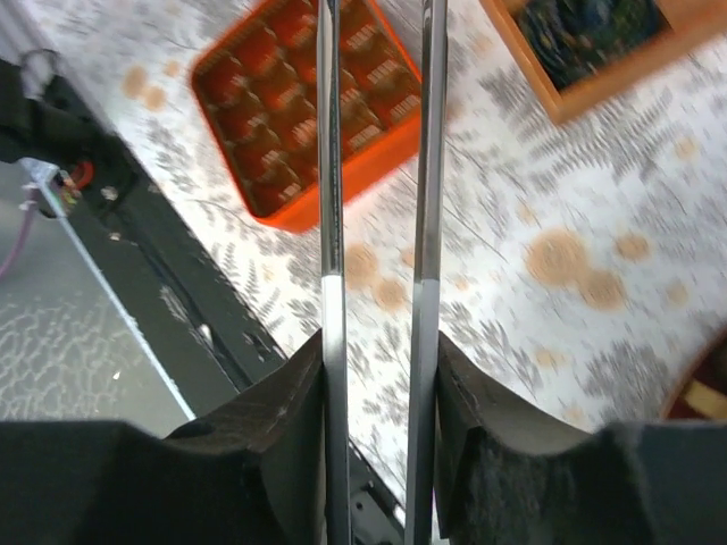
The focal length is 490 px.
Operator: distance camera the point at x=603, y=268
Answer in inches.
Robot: 14.4 in.
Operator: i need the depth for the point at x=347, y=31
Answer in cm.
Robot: 42.8 cm.
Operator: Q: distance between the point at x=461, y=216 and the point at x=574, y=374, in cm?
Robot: 15.4 cm.
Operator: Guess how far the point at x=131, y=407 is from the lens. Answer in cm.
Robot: 53.7 cm.
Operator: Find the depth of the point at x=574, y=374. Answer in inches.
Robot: 14.5 in.
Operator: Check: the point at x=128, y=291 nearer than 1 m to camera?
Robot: Yes.
